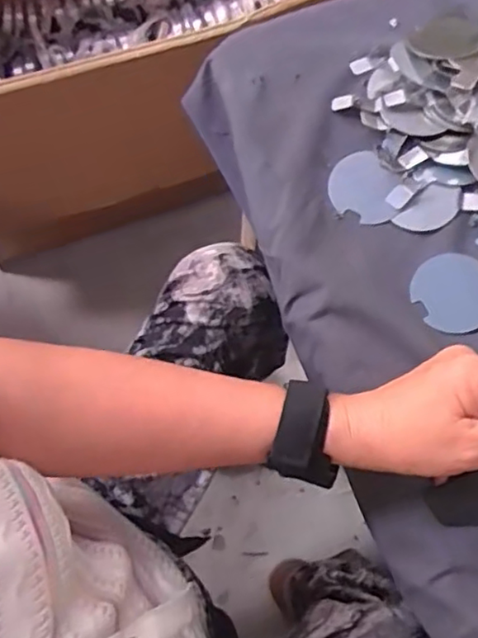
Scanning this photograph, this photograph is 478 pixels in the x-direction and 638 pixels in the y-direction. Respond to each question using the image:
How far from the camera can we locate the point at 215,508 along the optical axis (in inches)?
32.18

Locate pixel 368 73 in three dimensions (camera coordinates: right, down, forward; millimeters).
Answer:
(95, -180, 455)

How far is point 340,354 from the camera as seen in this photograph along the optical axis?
1.317ft

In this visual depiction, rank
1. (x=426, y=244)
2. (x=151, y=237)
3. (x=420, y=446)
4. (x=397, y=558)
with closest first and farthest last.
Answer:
(x=420, y=446)
(x=397, y=558)
(x=426, y=244)
(x=151, y=237)

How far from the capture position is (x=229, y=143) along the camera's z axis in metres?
0.510

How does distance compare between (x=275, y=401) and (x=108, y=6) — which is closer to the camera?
(x=275, y=401)

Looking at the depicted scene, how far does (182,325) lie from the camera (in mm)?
466

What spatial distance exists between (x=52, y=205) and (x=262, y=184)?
1.386 ft

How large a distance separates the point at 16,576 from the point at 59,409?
0.092m

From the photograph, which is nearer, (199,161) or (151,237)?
(199,161)

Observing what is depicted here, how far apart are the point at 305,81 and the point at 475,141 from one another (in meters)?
0.134

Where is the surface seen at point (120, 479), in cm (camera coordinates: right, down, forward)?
(-9.4, 12.7, 46.8)

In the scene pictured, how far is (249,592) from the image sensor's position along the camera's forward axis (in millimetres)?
781

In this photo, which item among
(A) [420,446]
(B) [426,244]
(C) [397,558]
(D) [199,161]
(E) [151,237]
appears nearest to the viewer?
(A) [420,446]

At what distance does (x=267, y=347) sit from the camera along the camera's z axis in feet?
1.564

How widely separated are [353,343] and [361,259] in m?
0.062

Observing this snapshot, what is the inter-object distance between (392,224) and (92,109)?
390 millimetres

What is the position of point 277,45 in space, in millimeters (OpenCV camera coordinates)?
(29, -209, 473)

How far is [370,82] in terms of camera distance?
459 millimetres

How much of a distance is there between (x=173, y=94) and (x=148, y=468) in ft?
1.547

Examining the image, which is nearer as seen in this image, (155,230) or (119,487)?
(119,487)

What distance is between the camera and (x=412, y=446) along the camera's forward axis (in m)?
0.320

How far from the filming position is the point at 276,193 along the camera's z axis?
1.445ft
